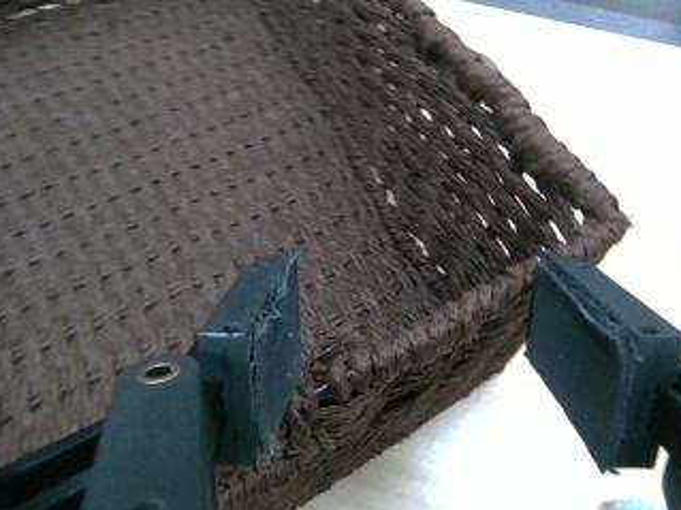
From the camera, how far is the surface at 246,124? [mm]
Approximately 281 mm.
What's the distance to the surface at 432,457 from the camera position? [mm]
I'd say 194 mm.
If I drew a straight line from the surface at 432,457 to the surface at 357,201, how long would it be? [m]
My estimate is 0.129 m.
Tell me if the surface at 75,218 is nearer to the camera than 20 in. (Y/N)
Y.
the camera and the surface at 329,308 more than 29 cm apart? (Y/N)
N.
